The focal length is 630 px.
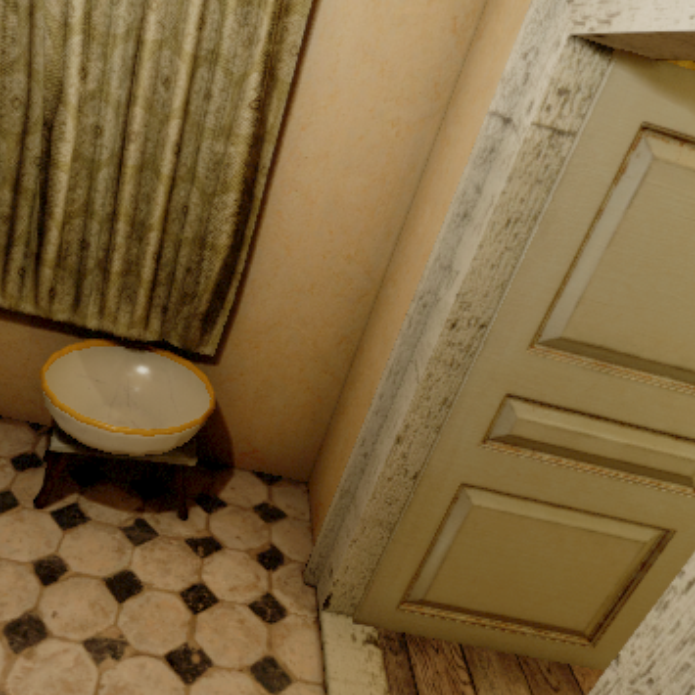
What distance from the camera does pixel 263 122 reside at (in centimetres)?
229

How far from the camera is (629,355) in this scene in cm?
206

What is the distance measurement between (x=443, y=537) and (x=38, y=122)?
217cm

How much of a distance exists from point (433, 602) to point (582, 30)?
195 centimetres

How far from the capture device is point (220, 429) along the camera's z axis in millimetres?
3006

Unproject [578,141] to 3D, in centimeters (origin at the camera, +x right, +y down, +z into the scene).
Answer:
(60, -54, 174)

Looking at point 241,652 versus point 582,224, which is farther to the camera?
point 241,652

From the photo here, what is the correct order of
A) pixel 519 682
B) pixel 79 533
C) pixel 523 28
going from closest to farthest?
1. pixel 523 28
2. pixel 79 533
3. pixel 519 682

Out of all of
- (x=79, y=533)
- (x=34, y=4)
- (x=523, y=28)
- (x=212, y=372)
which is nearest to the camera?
(x=523, y=28)

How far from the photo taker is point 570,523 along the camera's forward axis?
7.70ft

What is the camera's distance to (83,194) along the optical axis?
2.34 m

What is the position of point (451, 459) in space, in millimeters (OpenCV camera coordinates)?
(332, 373, 2158)

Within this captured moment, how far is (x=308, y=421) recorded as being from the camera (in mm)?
3045

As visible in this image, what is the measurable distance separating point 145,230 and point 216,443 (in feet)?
3.71

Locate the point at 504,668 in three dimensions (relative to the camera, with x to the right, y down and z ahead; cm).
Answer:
(60, 127, 258)

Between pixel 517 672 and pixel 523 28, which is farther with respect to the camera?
pixel 517 672

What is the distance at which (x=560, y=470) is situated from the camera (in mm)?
2230

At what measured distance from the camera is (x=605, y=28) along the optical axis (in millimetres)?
1489

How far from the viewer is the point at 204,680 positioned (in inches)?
80.6

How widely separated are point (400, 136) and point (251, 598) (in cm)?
190

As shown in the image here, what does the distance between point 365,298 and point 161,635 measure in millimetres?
1569

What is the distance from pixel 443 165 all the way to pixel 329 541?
4.93 ft
